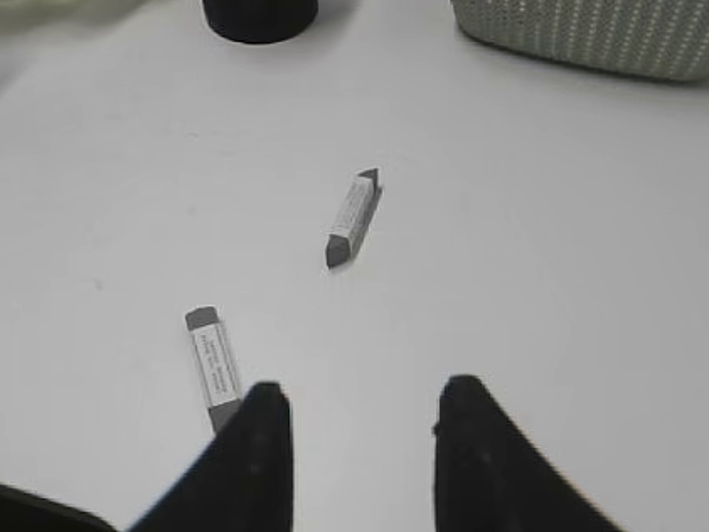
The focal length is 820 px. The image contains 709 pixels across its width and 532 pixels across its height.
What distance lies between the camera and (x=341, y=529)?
0.330m

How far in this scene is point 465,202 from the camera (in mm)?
437

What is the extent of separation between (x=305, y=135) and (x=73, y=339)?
0.171m

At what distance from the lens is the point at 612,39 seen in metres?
0.475

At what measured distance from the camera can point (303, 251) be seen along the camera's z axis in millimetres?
420

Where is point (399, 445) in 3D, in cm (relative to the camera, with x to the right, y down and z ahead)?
(1.9, 7.7, 35.2)

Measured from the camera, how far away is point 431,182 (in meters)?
0.447

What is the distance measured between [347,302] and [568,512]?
318 millimetres

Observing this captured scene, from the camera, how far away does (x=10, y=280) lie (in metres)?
0.415

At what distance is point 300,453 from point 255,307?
0.081 m

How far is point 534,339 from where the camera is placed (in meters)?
0.382

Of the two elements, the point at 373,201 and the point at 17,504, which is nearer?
the point at 17,504

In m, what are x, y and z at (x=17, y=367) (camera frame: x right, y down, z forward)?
(-0.154, 0.047, 0.384)

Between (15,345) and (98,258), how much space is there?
0.059 m

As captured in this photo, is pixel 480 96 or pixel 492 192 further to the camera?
pixel 480 96

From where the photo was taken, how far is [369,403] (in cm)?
36.5

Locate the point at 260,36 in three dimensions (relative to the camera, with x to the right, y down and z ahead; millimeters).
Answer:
(-59, -145, 524)

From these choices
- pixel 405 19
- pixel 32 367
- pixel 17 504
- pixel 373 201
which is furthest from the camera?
pixel 405 19

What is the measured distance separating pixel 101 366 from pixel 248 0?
24.6 centimetres

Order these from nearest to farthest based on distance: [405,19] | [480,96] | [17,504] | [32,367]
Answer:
[17,504] < [32,367] < [480,96] < [405,19]

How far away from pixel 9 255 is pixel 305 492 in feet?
0.662

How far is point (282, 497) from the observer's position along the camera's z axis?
0.349 feet
